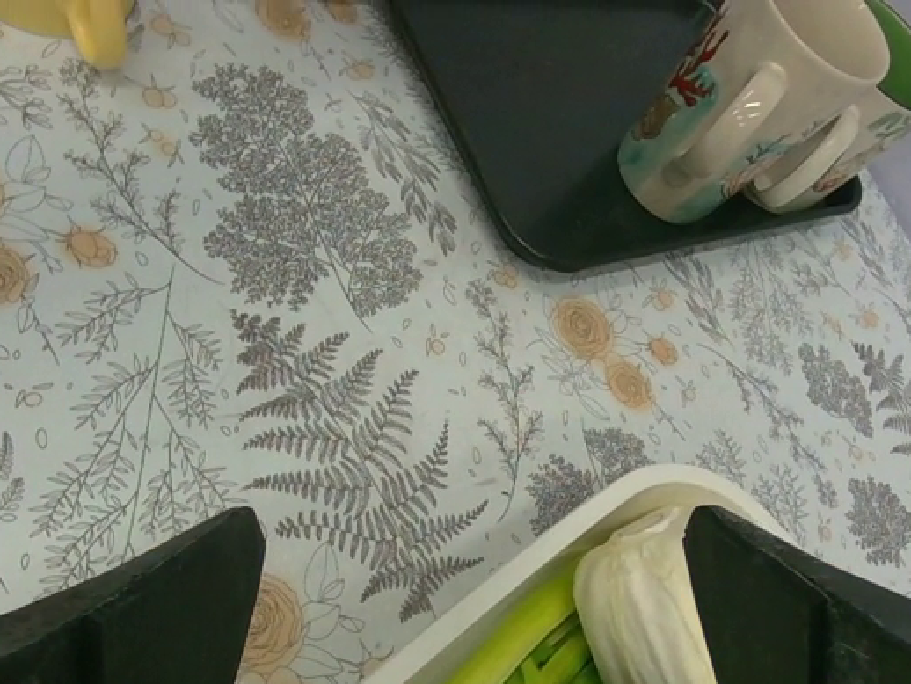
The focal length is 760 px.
Input: If this photo were cropped to just its right half, would most of the mug at <788, 57> survive the crop?
Output: Yes.
Input: In a top-bottom mirrored copy of this photo, which side shows the mug at <788, 57>, left or right?
Output: Right.
